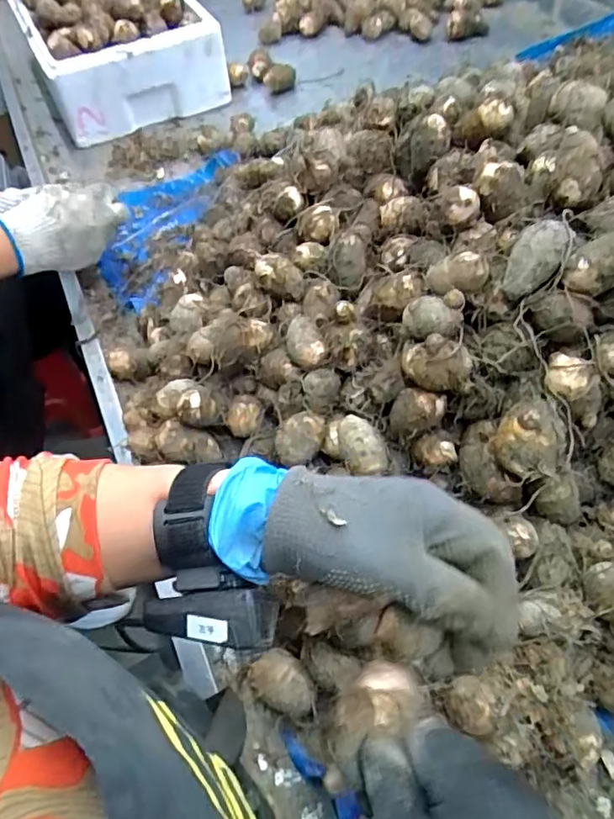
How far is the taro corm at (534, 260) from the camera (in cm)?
39.4
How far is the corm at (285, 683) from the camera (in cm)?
40.1
